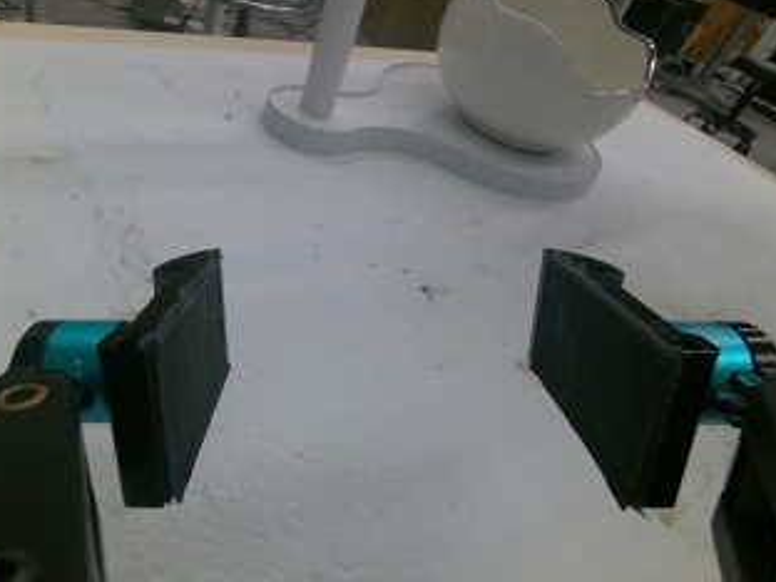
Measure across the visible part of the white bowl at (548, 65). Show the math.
Physical span ≈ 13.6 cm
Edges: (441, 68), (652, 68)
Span in pixels = 652 - 441 = 211 px
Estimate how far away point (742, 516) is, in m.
0.067
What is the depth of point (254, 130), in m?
0.304
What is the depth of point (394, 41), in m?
2.616
